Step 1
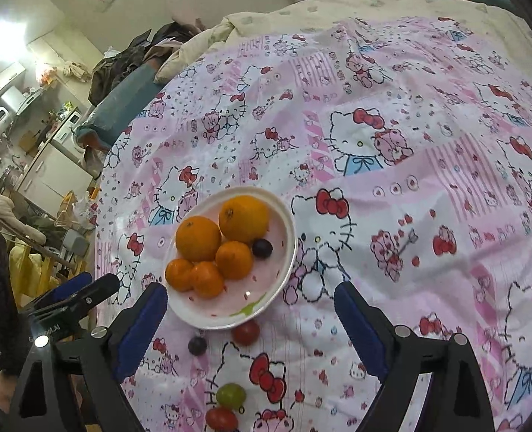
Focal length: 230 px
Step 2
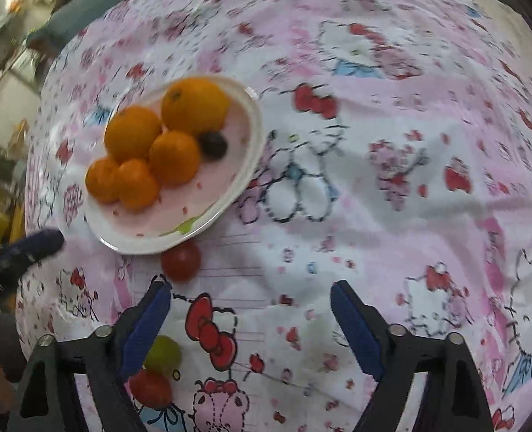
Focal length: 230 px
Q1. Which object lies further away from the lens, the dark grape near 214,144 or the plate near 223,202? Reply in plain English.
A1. It's the dark grape.

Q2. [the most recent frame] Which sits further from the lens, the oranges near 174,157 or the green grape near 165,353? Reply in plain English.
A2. Looks like the oranges.

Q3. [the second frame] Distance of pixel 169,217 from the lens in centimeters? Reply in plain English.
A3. I'd say 18.5 centimetres.

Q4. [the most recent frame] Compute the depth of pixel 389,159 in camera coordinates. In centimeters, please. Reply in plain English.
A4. It's roughly 15.0 centimetres from the lens.

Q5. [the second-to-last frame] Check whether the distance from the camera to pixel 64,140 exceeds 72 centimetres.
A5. Yes.

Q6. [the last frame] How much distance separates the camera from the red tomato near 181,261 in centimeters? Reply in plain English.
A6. Its depth is about 15.4 centimetres.

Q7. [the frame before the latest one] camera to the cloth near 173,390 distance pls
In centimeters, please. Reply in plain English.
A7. Roughly 20.7 centimetres.

